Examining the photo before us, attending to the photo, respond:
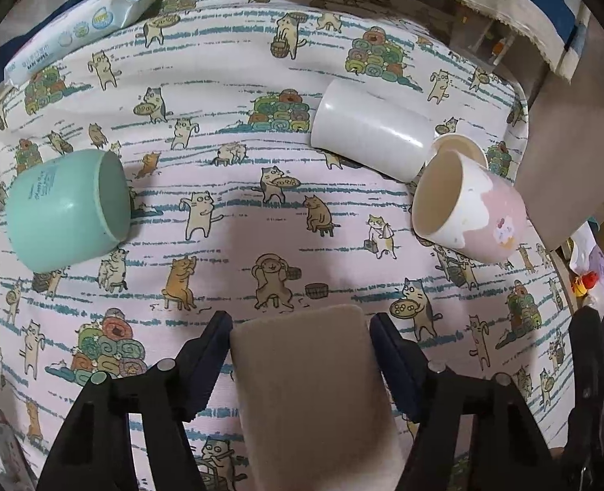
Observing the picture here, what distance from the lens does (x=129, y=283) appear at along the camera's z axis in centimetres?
15.6

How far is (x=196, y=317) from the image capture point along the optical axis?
0.154 meters

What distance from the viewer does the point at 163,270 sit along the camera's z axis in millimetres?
167

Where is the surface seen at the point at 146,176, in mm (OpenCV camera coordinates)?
(-159, -71, 214)

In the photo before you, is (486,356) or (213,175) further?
(213,175)

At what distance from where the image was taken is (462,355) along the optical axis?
0.157 meters

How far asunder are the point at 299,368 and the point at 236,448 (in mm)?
85

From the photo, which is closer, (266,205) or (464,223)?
(464,223)

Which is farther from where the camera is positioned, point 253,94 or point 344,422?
point 253,94

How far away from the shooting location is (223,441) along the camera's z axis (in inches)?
4.41

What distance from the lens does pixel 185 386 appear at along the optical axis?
66mm

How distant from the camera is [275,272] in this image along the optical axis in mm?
181

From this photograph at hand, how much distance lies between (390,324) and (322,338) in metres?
0.030

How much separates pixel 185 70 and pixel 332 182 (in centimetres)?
19.6

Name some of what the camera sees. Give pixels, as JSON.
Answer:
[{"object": "mint green cup", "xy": [66, 208]}]

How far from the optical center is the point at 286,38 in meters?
0.182

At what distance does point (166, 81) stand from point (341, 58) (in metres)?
0.185

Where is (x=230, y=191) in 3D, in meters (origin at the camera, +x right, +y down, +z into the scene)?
(-0.064, -0.049, 0.216)
